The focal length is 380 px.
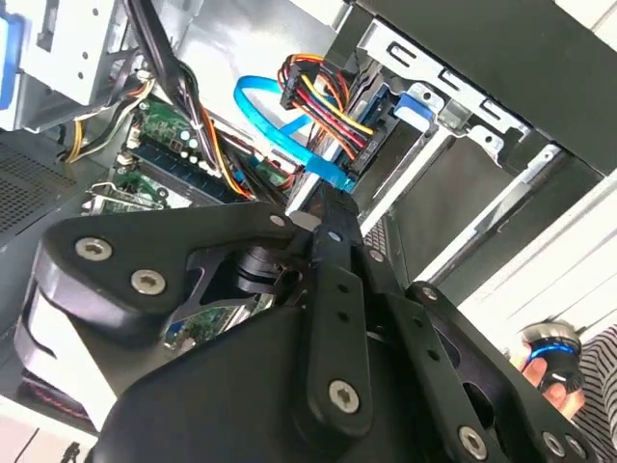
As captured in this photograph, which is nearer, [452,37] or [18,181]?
[452,37]

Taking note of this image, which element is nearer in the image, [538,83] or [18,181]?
[538,83]

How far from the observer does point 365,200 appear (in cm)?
20.7

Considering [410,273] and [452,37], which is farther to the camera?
[410,273]

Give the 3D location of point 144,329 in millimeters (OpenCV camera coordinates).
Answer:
(-30, 18, 69)

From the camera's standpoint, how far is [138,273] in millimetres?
74

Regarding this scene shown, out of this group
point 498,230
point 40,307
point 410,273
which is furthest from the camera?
point 410,273

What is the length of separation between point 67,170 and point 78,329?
344mm

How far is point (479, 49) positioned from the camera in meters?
0.144

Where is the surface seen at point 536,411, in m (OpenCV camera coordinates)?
(0.054, 0.043, 0.088)

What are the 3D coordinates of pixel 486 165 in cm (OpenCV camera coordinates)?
(11.0, -3.9, 23.3)

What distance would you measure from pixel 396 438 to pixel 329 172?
13.4 cm

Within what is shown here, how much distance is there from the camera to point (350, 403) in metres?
0.065

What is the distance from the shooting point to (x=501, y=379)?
0.096 meters

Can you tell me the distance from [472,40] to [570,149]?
0.064m

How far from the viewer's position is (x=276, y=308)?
8.9 cm

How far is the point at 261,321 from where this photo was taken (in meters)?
0.082

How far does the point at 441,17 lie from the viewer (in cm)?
14.0

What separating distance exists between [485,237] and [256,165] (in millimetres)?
184

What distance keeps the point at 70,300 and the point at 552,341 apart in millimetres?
476

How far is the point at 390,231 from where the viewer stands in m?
0.338

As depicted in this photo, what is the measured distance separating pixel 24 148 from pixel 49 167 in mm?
29

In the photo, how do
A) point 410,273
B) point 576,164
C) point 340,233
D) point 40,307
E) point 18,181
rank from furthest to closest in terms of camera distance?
point 18,181 > point 410,273 > point 576,164 > point 340,233 > point 40,307
